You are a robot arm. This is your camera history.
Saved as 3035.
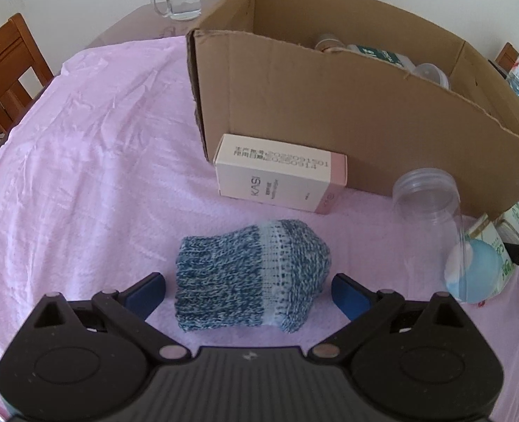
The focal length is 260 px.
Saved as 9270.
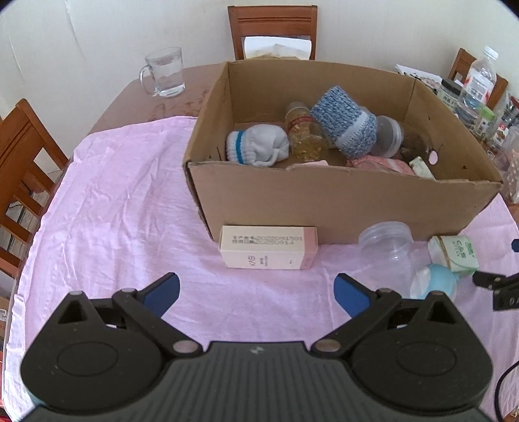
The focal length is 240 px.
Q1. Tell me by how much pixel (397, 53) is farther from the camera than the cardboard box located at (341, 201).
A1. Around 70.8 cm, I think.

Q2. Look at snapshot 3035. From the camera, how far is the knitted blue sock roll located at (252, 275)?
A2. Depth: 12.0 cm.

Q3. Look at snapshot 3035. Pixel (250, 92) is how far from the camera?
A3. Pixel (250, 92) sits about 12.8 cm away.

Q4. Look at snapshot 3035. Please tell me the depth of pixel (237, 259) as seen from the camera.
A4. Roughly 12.5 cm.

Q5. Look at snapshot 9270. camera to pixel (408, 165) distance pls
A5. The camera is 25.9 cm from pixel (408, 165).

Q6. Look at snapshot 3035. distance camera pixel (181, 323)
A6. That's 11.8 cm.

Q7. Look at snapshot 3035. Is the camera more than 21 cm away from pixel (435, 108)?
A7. no

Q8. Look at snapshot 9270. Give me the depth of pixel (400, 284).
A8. It's roughly 19.9 cm from the lens.

